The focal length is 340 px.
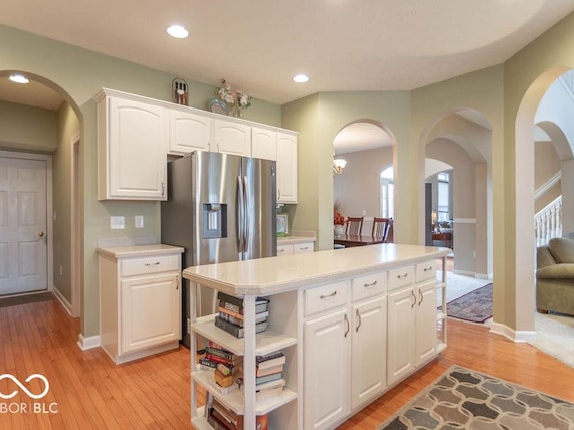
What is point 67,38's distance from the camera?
289cm

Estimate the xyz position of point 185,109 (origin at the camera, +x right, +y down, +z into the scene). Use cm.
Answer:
(-99, -104, 336)

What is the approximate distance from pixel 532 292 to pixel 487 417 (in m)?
1.72

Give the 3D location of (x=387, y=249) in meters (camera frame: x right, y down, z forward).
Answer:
(0.84, 0.29, 2.86)

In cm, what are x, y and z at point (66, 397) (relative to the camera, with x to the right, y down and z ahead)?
(-145, 120, 226)

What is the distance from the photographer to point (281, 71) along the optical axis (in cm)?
357

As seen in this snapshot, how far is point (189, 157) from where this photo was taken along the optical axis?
300 cm

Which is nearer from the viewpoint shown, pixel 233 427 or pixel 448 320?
pixel 233 427

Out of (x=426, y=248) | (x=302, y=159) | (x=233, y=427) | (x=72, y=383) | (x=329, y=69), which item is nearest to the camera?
(x=233, y=427)

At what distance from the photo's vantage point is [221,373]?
67.3 inches

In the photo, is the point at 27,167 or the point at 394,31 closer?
the point at 394,31

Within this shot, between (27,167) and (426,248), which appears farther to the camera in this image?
(27,167)

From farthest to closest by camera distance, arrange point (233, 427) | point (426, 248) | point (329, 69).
point (329, 69)
point (426, 248)
point (233, 427)

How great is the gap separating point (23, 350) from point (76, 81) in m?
2.41

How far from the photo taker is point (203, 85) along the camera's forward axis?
12.6ft

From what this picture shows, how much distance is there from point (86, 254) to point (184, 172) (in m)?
1.15

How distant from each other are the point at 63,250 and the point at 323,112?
12.3 ft

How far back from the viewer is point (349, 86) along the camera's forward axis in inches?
158

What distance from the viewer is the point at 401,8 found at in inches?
97.3

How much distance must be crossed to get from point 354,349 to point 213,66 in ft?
9.58

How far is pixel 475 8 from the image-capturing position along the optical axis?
97.1 inches

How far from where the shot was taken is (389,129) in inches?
166

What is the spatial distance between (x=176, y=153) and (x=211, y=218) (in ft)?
2.52
